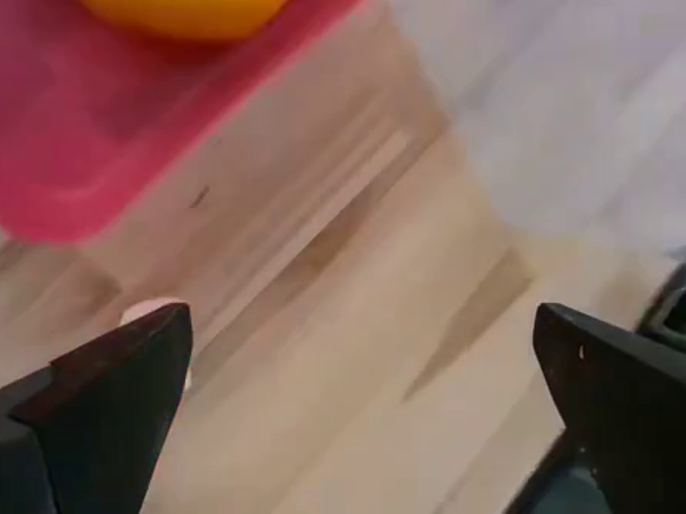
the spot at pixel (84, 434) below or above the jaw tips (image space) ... below
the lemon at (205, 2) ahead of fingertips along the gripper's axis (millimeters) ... 84
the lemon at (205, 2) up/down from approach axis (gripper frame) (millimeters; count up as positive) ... 75
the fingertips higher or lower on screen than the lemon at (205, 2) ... lower
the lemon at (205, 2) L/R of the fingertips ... left
